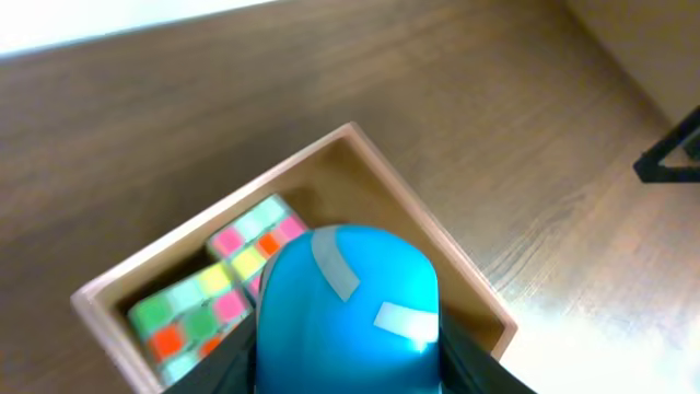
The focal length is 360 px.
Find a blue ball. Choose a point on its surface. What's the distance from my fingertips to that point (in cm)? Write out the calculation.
Where the fingertips would meet: at (347, 323), depth ≈ 9.5 cm
Blue ball: at (348, 305), depth ≈ 7.4 cm
Ahead = object depth − fingertip depth = 7.4 − 9.5 = -2.1 cm
Right of the fingertips ≈ 0.0 cm
Down from the fingertips ≈ -1.1 cm
Straight-line distance = √(ahead² + right² + down²) = √((-2.1)² + 0.0² + (-1.1)²) = 2.4 cm
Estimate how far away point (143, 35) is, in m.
0.339
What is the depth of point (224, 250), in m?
0.232
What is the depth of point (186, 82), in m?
0.336
